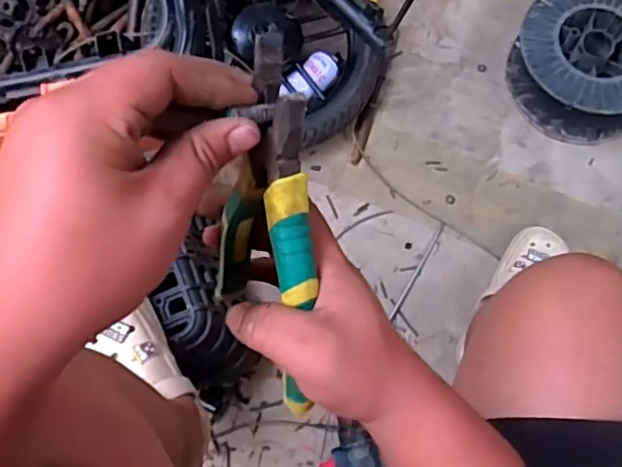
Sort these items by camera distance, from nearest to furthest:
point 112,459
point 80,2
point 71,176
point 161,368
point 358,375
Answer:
point 71,176, point 358,375, point 112,459, point 161,368, point 80,2

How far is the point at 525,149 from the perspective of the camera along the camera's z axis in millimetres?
1102

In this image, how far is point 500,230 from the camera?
1051 millimetres

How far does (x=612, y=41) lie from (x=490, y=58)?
0.757 ft

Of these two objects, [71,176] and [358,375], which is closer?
[71,176]

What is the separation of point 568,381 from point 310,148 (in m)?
0.771

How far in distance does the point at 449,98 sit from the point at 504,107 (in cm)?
10.6

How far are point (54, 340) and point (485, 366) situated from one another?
31.9 cm

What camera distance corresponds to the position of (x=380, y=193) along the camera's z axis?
3.609 feet

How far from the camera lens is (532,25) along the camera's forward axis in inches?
41.14

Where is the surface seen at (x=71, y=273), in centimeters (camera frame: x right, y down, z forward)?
(-8.4, 1.4, 22.9)

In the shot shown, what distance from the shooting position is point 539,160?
43.10 inches

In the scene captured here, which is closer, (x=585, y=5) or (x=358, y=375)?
(x=358, y=375)

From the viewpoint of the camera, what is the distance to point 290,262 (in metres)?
0.303

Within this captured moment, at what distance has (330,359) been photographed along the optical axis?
0.944 ft

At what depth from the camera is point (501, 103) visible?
113.6 centimetres

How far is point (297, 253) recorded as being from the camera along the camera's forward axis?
0.302 metres

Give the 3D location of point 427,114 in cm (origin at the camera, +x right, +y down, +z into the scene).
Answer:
(22.7, -22.6, 113.5)

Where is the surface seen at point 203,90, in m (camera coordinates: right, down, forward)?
(-0.043, -0.059, 0.259)

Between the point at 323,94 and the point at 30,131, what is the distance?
0.920 metres

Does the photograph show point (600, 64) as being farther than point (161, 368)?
Yes

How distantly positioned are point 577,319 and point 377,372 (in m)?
0.188

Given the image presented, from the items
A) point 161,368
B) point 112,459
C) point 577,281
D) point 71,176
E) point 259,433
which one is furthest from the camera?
point 259,433
